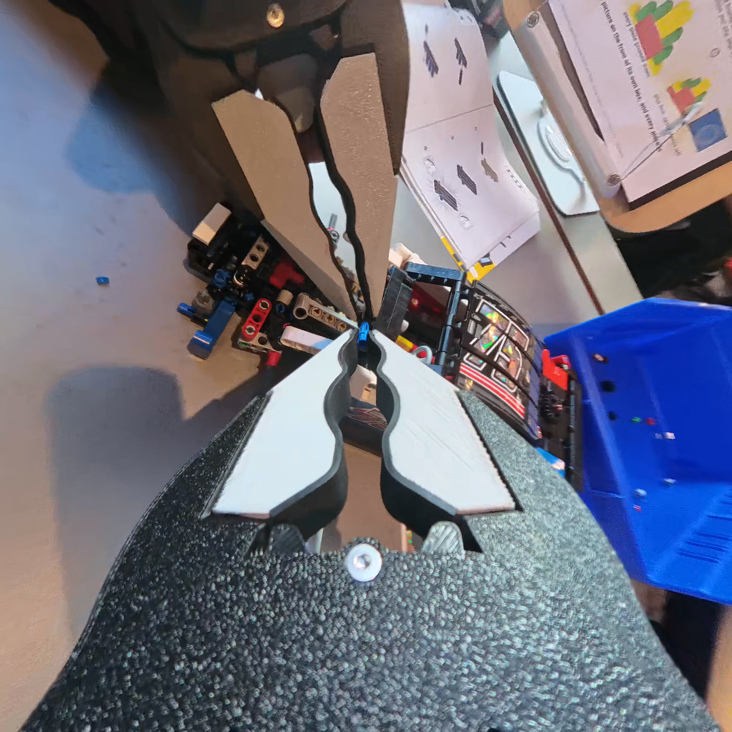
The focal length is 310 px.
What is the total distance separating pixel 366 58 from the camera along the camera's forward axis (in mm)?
114

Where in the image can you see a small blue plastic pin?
(363, 332)

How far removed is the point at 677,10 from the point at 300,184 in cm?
46.3

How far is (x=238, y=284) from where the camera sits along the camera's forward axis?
6.35 inches

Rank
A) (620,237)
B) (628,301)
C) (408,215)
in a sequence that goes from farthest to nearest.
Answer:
1. (620,237)
2. (628,301)
3. (408,215)

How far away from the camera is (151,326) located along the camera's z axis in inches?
6.16

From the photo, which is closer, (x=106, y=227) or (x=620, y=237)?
(x=106, y=227)

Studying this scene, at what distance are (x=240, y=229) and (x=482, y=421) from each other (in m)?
0.166

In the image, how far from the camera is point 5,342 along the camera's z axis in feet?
0.424

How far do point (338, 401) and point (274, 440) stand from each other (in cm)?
2.6

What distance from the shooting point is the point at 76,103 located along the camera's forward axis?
163mm

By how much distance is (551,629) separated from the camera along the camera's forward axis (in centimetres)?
4.4

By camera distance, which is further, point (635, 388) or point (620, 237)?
point (620, 237)

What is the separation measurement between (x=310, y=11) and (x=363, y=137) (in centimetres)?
3.9

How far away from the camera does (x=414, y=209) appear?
280 mm

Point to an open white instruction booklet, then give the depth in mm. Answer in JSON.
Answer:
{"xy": [467, 166], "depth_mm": 336}

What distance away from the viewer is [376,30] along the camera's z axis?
11.2cm

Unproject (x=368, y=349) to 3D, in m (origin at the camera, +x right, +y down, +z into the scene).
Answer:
(0.001, -0.008, 0.145)

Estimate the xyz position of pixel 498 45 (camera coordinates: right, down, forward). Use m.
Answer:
(0.199, -0.481, 0.461)
